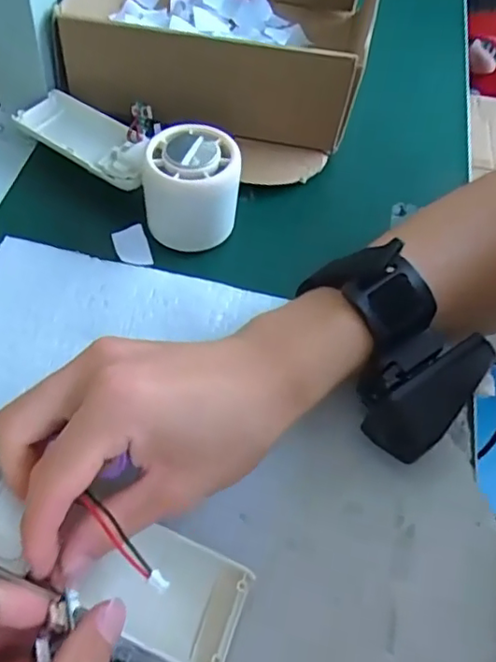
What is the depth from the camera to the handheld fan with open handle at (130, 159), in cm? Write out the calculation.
Edge pixels: (51, 90), (228, 238)
Real span across the line of sight ≈ 14.5 cm
Span in the image = √((228 - 51)² + (238 - 90)²) = 231 px
Focal length ≈ 580 px
Distance = focal length · real span / span in the image = 580 · 14.5 / 231 = 36.4 cm
